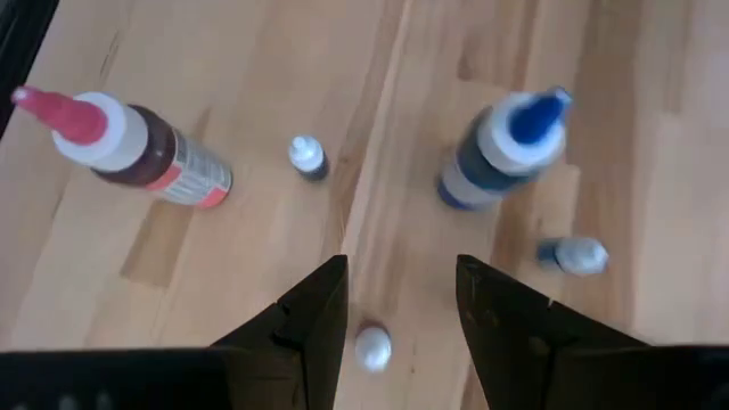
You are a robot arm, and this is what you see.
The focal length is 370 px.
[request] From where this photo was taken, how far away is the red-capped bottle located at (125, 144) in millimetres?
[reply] That's 136 millimeters.
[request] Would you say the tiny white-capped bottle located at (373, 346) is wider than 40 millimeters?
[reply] No.
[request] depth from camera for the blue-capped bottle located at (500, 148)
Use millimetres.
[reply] About 133 millimeters from the camera.
